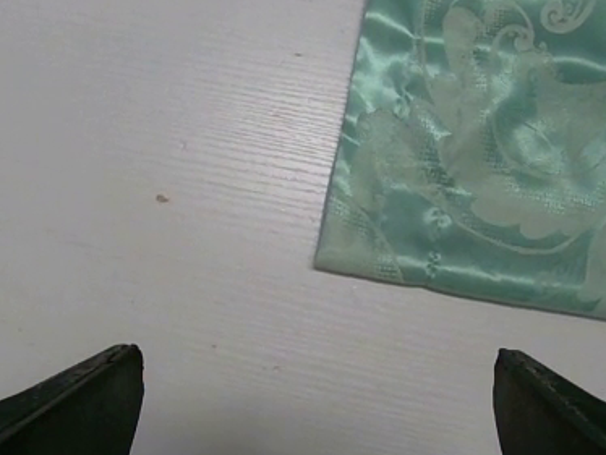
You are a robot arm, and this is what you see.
the point at x=68, y=26 range from camera - 33.9 cm
the point at x=2, y=425 → the point at x=561, y=180 length - 29.9 cm
camera-to-point at x=68, y=434 distance - 10.9 cm
the point at x=2, y=425 vs the point at x=315, y=33 nearer - the point at x=2, y=425
depth reading for the point at x=93, y=18 - 33.9 cm
